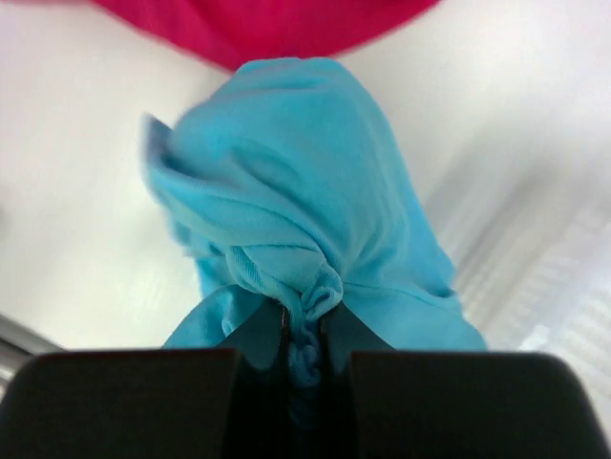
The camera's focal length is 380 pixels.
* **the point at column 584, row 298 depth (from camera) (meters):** 0.29
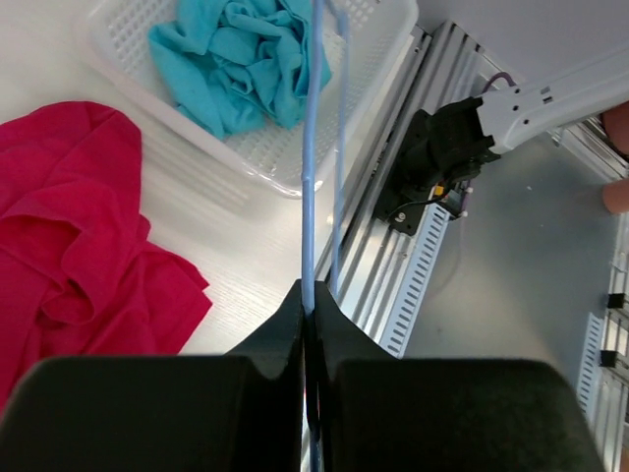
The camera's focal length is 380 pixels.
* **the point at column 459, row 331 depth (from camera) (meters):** 0.55
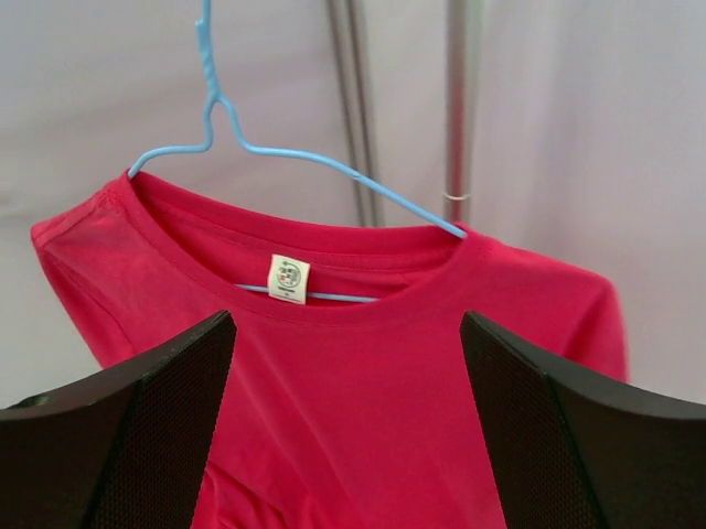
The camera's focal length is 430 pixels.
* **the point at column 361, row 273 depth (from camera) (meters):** 0.25
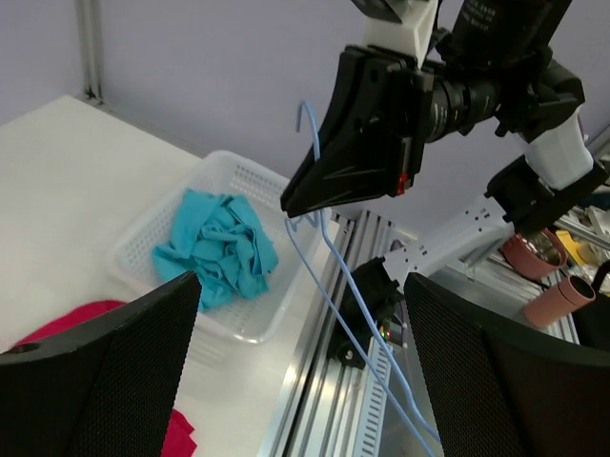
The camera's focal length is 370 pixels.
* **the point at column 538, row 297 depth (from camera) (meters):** 0.86
